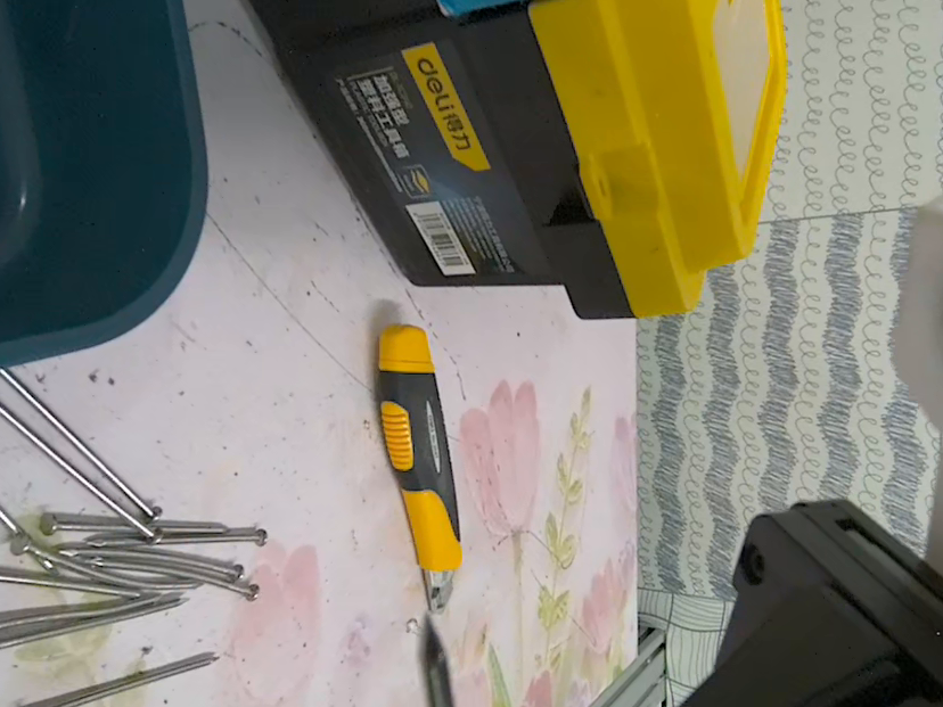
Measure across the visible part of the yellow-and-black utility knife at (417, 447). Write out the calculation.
Physical size ≈ 15.1 cm
Edges: (392, 325), (448, 594)
Apparent size = √((448 − 392)² + (594 − 325)²) = 275 px
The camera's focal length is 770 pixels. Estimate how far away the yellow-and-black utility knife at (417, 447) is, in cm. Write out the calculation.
Distance = focal length × physical size ÷ apparent size = 770 × 15.1 ÷ 275 = 42.3 cm
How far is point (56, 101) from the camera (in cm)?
22.9
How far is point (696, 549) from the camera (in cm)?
80.2
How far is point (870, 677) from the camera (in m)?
0.123
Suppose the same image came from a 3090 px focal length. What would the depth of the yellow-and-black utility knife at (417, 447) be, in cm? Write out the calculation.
Distance = focal length × physical size ÷ apparent size = 3090 × 15.1 ÷ 275 = 169.7 cm
